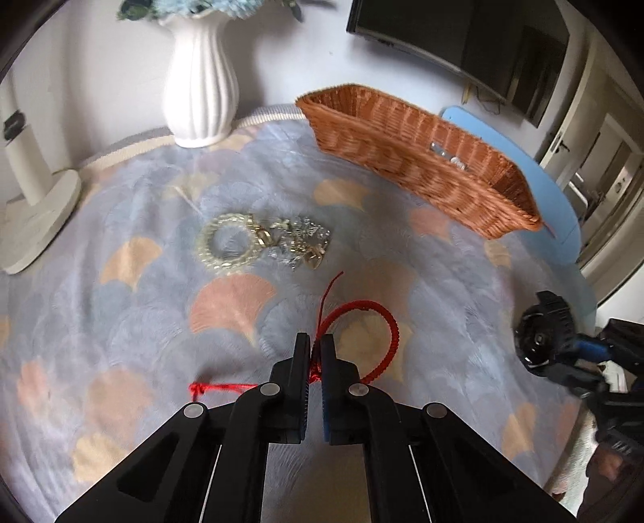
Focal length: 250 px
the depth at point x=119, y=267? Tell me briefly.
Close to 146mm.
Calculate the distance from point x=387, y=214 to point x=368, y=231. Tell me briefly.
36mm or so.
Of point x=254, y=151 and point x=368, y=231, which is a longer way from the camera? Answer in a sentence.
Point x=254, y=151 is further away.
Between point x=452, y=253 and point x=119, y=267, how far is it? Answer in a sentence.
My estimate is 284mm.
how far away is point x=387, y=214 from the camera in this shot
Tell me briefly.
221mm from the camera.
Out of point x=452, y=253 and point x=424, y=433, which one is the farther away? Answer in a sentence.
Point x=452, y=253 lies farther out.
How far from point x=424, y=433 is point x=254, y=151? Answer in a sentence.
It comes to 288mm.
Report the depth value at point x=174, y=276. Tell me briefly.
152mm from the camera.
